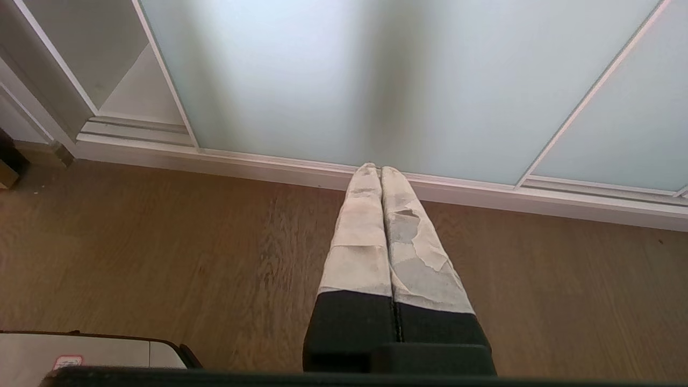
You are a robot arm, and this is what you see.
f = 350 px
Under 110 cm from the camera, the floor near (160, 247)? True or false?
true
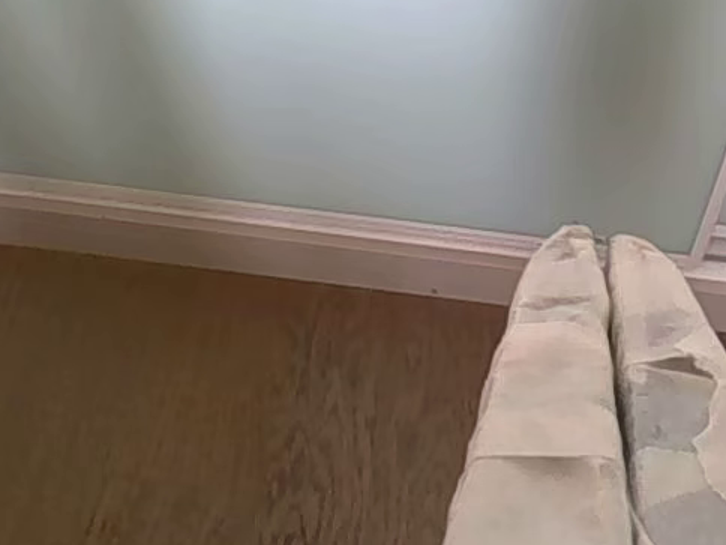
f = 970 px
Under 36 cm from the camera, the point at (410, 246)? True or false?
false
